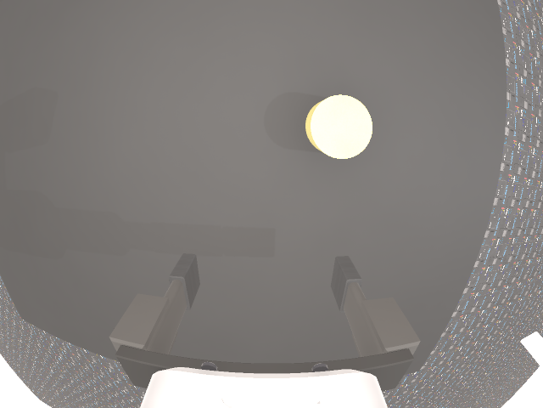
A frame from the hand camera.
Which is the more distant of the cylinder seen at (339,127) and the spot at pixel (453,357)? The spot at pixel (453,357)
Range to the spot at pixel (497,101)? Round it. Approx. 14 centimeters
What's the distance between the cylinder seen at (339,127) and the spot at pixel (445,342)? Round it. Approx. 168 centimeters
